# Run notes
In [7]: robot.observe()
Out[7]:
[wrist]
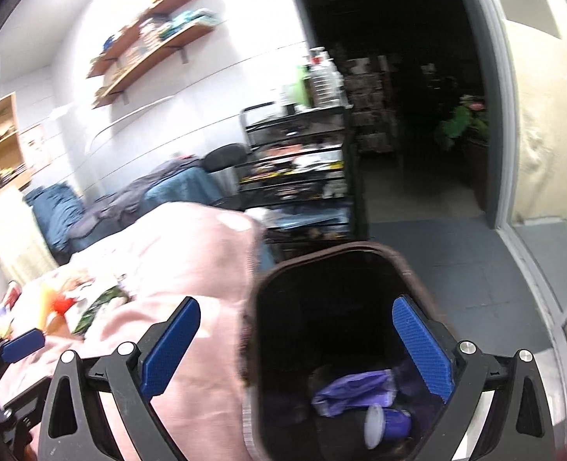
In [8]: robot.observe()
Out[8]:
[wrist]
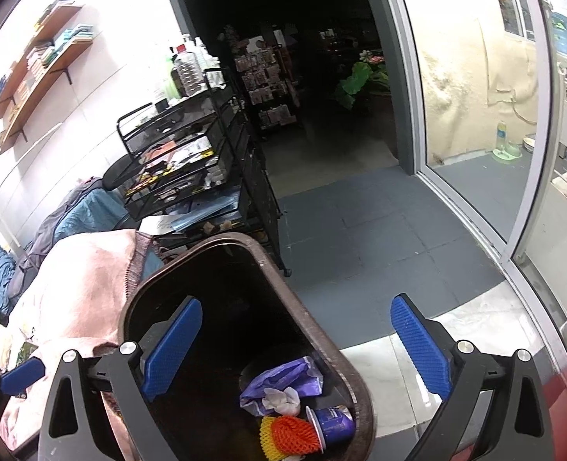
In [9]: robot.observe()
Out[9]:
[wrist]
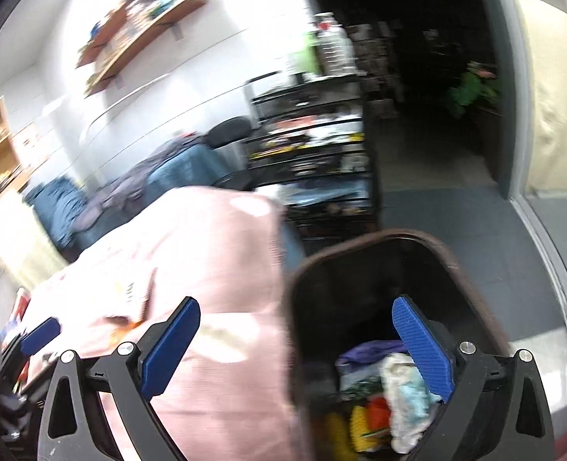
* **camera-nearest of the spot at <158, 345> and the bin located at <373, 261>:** The spot at <158, 345>.
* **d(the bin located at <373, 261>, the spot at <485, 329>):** 18 cm.
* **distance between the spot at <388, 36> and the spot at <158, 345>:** 349 cm.
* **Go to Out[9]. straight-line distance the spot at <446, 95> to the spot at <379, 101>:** 132 cm.
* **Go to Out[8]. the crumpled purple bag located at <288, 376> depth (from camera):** 36 cm.
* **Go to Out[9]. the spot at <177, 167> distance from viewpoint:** 106 cm.
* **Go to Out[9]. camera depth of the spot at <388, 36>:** 207 cm.
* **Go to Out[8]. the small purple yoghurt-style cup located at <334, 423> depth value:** 27 cm.
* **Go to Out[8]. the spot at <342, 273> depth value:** 99 cm.
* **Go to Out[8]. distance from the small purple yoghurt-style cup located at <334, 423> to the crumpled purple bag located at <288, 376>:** 12 cm.
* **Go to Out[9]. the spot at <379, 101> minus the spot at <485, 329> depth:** 237 cm.
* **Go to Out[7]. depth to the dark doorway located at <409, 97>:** 248 cm.
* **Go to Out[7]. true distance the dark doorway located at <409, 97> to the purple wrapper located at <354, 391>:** 331 cm.
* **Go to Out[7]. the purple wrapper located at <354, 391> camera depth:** 36 cm.
